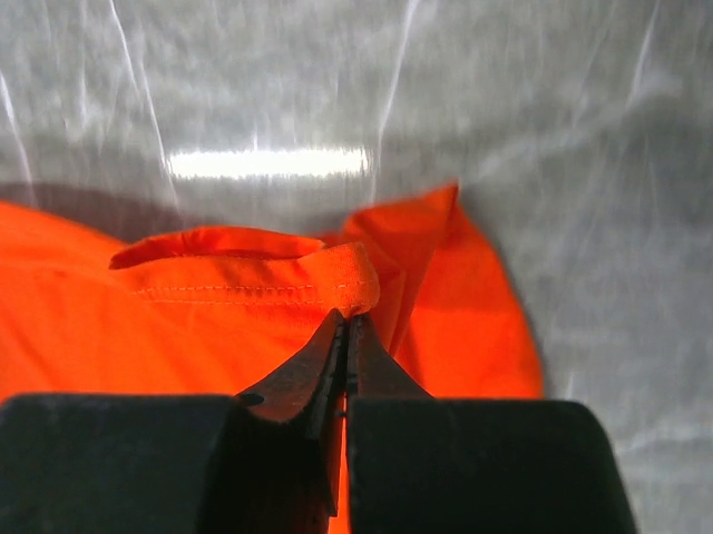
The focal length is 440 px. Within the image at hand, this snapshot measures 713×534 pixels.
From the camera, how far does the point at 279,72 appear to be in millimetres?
249

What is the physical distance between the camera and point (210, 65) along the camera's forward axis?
256mm

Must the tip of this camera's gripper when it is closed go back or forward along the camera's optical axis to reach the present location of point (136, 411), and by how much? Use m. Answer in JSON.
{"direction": "back", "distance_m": 0.116}

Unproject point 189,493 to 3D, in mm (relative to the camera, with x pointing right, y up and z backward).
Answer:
(-12, -16, -30)

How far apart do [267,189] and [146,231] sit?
0.092 m

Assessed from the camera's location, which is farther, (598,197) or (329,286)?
(598,197)

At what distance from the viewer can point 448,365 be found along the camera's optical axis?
0.256m

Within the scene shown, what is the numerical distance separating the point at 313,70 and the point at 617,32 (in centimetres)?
15.6

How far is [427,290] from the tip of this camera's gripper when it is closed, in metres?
0.106

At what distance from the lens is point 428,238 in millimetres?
237

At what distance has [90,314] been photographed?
316 mm

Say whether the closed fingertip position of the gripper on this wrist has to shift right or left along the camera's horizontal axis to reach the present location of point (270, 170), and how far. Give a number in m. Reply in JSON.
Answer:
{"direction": "left", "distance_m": 0.052}

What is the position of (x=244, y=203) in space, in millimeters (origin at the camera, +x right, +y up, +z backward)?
(-74, 38, -270)

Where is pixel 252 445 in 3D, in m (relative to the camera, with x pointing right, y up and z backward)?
(-0.010, -0.017, -0.040)

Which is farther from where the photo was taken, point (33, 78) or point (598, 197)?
point (33, 78)

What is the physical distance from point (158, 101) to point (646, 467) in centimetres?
36.6

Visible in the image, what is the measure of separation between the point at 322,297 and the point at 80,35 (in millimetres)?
249

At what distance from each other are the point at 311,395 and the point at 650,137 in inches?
8.86

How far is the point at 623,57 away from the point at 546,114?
0.043 metres

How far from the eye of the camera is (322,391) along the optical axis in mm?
82

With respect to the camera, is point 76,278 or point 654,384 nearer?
point 654,384

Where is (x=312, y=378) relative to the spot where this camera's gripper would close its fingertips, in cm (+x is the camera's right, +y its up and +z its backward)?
(-0.5, -0.4, 6.3)

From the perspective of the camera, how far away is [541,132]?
8.96 inches

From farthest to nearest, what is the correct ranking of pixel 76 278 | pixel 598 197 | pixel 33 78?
1. pixel 76 278
2. pixel 33 78
3. pixel 598 197

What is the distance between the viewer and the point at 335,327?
0.400ft

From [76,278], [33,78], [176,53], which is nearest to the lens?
[176,53]

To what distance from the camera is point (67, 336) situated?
1.064 ft
